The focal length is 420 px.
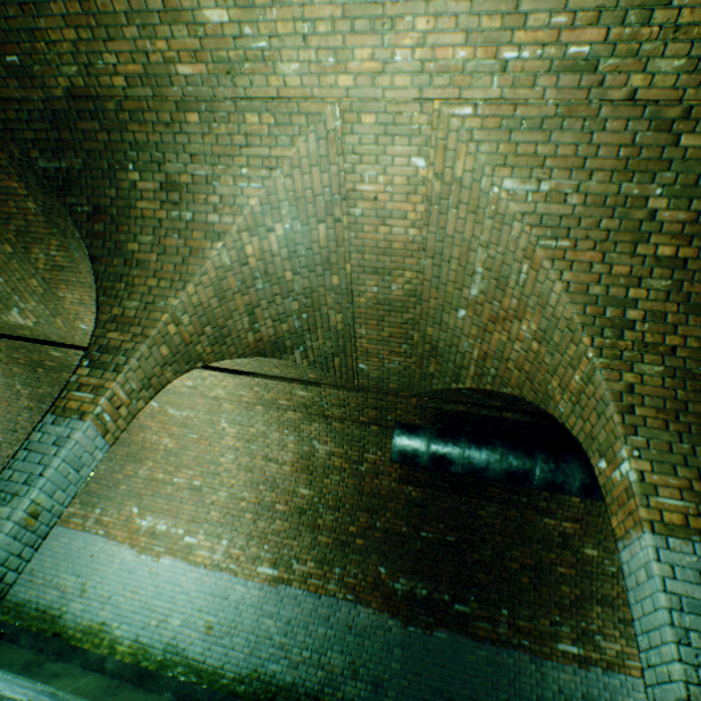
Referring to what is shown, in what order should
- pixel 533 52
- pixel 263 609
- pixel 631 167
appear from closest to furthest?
pixel 533 52 → pixel 631 167 → pixel 263 609

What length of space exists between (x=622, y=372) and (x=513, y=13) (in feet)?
9.28

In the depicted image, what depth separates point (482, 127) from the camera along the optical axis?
3.64 metres

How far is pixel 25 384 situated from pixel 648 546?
36.6 ft

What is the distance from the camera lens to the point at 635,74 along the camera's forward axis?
312 centimetres

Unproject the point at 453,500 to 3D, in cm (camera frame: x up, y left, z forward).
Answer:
(-269, -182, 753)

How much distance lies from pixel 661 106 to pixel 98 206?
537 cm

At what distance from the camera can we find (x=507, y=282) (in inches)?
169

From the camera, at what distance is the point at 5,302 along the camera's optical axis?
6814 mm

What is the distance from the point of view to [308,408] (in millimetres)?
7380

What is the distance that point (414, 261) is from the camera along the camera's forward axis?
15.8 ft

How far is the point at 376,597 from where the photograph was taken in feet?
23.3

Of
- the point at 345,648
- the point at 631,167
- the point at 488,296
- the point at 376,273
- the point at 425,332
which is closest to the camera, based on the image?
the point at 631,167

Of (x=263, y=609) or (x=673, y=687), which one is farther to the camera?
(x=263, y=609)

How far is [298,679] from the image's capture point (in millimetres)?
6420

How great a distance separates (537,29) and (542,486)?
516 centimetres

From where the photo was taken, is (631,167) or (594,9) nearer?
(594,9)

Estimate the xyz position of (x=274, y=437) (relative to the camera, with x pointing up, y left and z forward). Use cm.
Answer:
(-168, 147, 810)

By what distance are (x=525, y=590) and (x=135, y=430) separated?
799cm

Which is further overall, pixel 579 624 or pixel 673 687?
pixel 579 624

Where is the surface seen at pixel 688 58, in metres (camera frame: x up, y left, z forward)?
(2.00, -2.31, 3.00)

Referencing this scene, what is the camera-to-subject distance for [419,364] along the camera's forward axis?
6.03 meters

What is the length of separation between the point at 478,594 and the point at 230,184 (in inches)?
284
